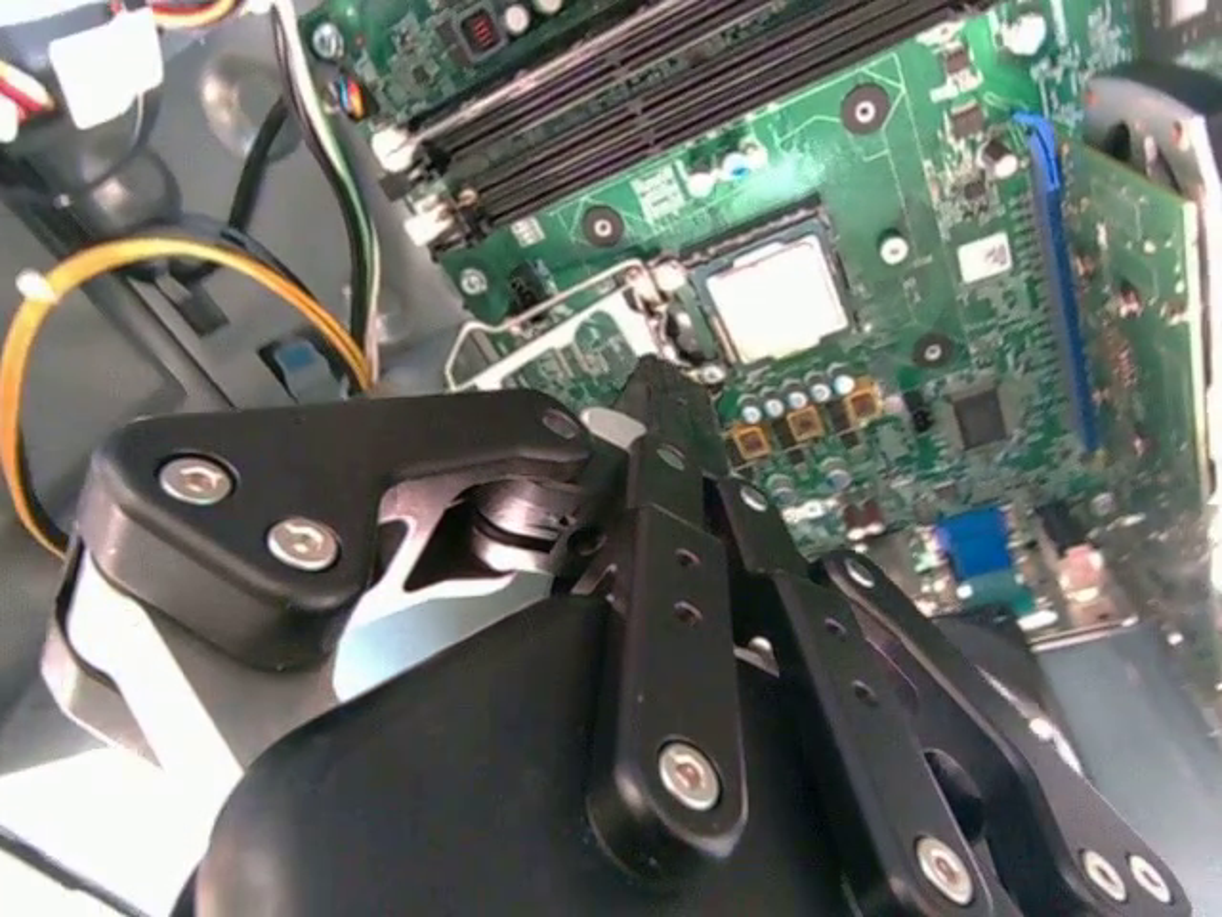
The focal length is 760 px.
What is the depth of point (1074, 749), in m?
0.184
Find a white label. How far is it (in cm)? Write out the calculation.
Pixel: (986, 256)
Edges: (960, 266), (1009, 250)
Span in pixels = sqrt((1009 - 960)^2 + (266 - 250)^2) = 52 px
True span ≈ 1.3 cm
Distance from the camera = focal length * true span / span in pixels = 760 * 1.3 / 52 = 19.0 cm
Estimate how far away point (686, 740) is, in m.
0.068
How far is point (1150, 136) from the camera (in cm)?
14.2
